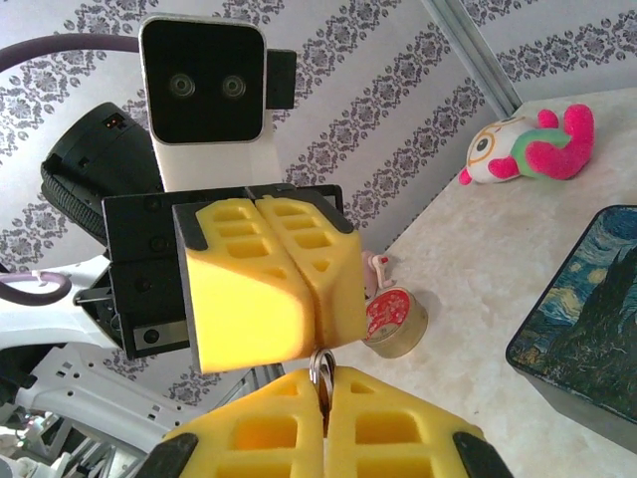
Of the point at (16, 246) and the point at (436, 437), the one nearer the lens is the point at (436, 437).
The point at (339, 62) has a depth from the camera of 72.4 cm.
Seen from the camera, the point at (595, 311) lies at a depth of 30.0 cm.
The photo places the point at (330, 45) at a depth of 71.3 cm.
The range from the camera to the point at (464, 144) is 83.3 cm.
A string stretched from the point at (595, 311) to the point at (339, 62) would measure 60.2 cm.
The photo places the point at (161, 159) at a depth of 15.3 cm.
